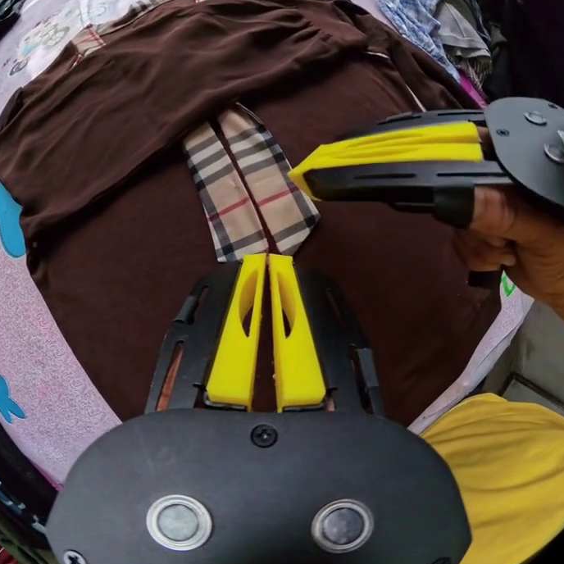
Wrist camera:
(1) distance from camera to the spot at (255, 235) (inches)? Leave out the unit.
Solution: 7.8
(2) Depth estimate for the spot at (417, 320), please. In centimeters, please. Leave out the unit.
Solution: 25.1
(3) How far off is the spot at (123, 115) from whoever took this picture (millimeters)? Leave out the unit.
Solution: 162
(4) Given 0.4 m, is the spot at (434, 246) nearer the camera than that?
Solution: yes
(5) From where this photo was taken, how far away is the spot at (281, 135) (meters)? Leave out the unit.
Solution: 0.201
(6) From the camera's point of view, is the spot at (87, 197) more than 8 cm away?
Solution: yes
